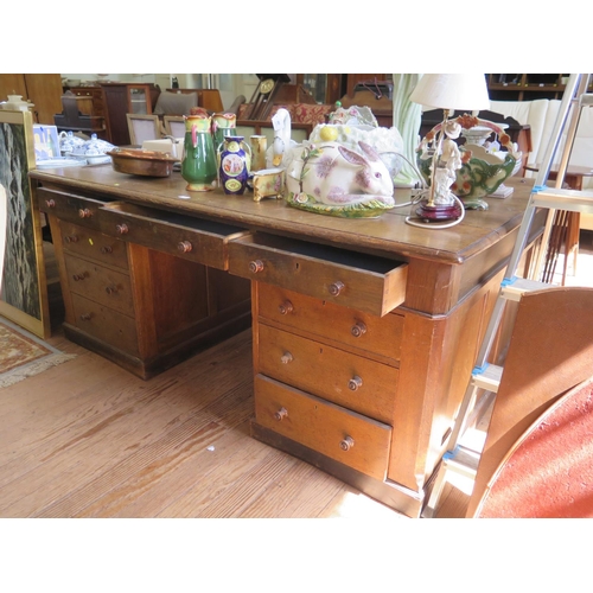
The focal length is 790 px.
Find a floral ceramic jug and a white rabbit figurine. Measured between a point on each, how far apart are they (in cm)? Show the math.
Floral ceramic jug: pixel (198, 154), depth ≈ 305.2 cm
White rabbit figurine: pixel (338, 179), depth ≈ 263.8 cm
Difference in the image plane ≈ 54.4 cm
Depth difference = 305.2 − 263.8 = 41.4 cm
Straight-line distance = √(difference in the image plane² + depth difference²) = √(54.4² + 41.4²) = 68.4 cm
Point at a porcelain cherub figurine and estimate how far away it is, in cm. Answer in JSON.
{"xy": [447, 164], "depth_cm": 253.4}
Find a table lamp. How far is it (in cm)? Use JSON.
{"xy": [446, 135], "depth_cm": 255.9}
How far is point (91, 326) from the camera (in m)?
3.77
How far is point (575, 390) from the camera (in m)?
1.99
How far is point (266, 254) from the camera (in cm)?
256.7
